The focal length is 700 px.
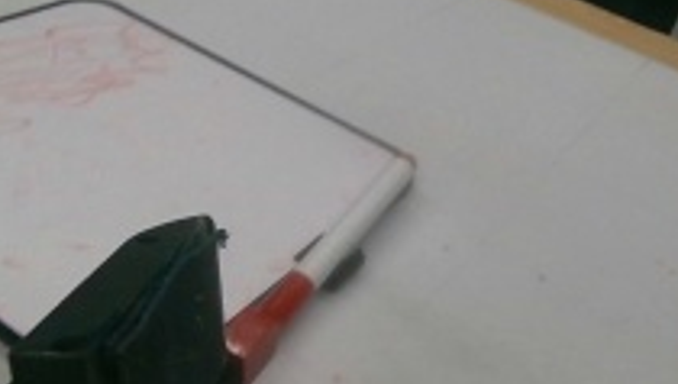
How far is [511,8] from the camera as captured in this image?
17.41 inches

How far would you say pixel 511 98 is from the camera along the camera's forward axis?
13.89 inches

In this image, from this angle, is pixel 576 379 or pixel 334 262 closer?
pixel 576 379

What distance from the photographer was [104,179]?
0.861 feet

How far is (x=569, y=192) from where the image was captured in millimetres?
296

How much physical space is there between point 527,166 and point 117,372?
0.863 feet

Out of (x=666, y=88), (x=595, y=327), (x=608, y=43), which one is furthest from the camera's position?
(x=608, y=43)

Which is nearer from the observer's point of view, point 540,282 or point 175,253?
point 175,253

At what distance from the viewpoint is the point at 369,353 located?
0.709 feet

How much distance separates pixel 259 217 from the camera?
256mm

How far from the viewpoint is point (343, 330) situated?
0.728ft

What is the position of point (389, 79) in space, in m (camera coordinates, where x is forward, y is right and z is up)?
(0.351, 0.026, 0.055)

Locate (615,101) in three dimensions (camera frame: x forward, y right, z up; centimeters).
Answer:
(36.6, 14.8, 4.8)

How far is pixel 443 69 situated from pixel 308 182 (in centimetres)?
12.9

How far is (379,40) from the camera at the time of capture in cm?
38.3

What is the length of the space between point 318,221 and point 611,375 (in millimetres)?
115

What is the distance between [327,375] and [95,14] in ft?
0.771

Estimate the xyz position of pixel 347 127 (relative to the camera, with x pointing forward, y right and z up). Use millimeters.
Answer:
(309, 4, 28)

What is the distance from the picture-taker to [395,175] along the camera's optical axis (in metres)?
0.283

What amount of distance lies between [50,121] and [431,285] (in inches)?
6.32

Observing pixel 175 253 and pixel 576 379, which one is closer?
pixel 175 253

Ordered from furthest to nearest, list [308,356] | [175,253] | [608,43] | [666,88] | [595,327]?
[608,43] > [666,88] > [595,327] > [308,356] > [175,253]

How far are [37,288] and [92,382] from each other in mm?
165
